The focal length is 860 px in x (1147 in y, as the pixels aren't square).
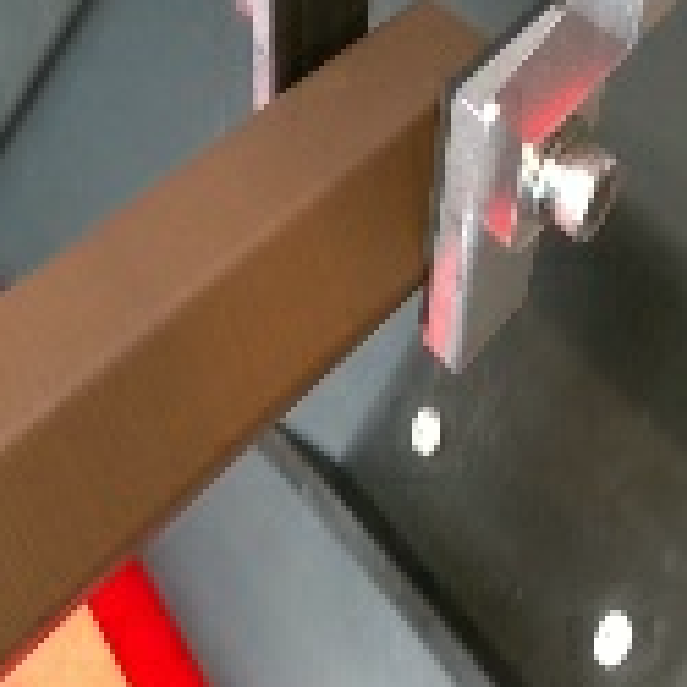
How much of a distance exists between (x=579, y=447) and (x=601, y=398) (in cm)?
1.3

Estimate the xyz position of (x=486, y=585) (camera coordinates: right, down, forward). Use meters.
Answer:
(0.045, 0.057, 0.269)

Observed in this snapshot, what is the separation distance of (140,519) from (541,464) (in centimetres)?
18.1

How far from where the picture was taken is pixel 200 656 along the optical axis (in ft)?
1.013

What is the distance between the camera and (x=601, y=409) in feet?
0.880

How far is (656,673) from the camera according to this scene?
0.808 feet

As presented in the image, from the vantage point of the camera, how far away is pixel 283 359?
0.419 feet

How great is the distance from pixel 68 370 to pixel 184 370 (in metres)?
0.016

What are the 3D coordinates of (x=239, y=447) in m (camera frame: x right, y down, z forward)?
(-0.015, 0.011, 0.125)

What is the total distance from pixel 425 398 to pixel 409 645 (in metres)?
0.062

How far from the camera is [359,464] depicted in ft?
0.965

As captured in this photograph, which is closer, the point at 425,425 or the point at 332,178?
the point at 332,178

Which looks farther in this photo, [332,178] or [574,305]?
[574,305]

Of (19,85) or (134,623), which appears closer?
(134,623)

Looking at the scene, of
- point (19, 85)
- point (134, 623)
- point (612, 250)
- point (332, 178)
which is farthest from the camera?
point (19, 85)

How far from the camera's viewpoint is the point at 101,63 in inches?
15.25

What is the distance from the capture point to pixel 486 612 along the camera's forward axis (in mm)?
267

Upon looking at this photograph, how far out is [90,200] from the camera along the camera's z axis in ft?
1.224

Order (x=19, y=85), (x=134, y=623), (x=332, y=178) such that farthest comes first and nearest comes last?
1. (x=19, y=85)
2. (x=134, y=623)
3. (x=332, y=178)

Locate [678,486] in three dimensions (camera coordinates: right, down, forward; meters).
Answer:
(0.100, 0.032, 0.255)

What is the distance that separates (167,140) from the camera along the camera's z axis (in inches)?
14.32

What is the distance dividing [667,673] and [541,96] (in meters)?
0.173

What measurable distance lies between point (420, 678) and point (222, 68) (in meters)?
0.202
